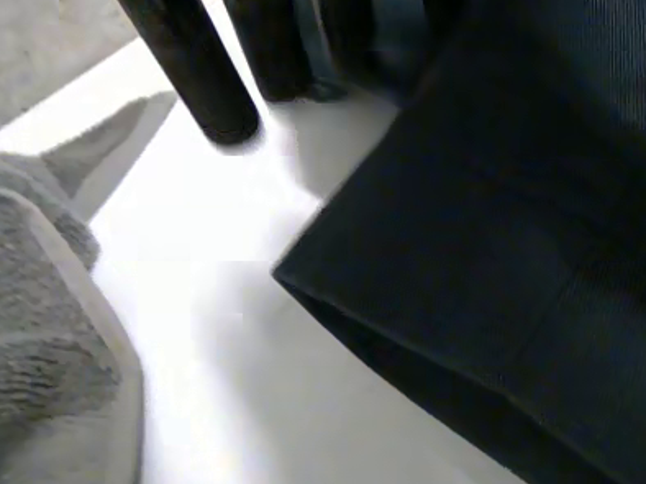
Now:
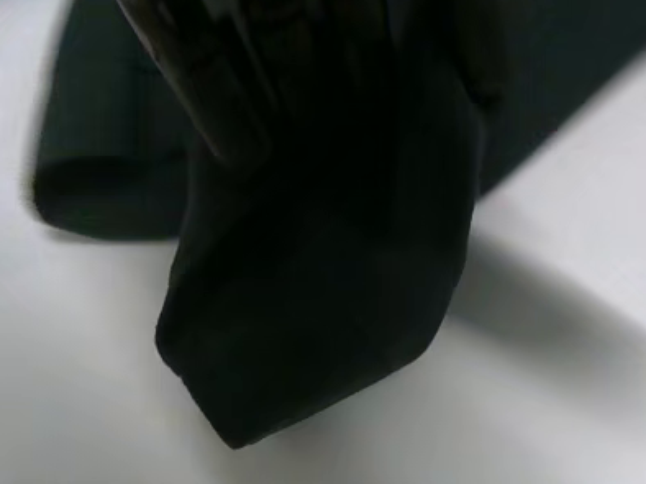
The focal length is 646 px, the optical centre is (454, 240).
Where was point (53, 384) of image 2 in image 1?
out of view
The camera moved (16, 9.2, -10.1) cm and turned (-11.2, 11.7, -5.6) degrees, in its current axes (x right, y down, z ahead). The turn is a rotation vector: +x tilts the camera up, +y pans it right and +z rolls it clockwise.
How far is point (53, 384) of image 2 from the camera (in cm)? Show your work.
Match in image 1: out of view, so can't triangulate
Depth ≈ 16.2 cm
